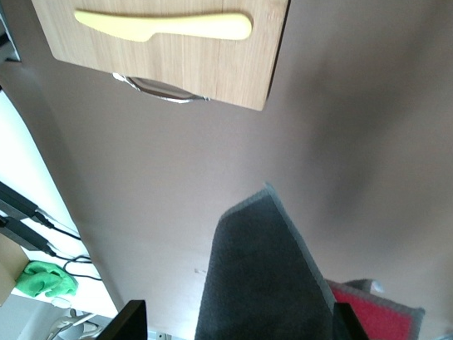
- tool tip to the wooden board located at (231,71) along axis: 7.1 in
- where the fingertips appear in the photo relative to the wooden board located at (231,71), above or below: below
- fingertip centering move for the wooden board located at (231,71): 0.8 in to the left, 6.3 in up
